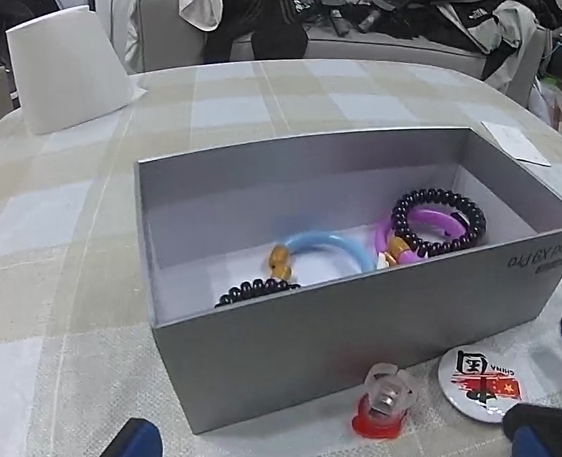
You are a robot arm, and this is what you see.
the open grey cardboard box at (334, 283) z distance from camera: 4.5 in.
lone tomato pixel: Not in this picture.
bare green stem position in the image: Not in the image.
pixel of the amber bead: (279, 257)
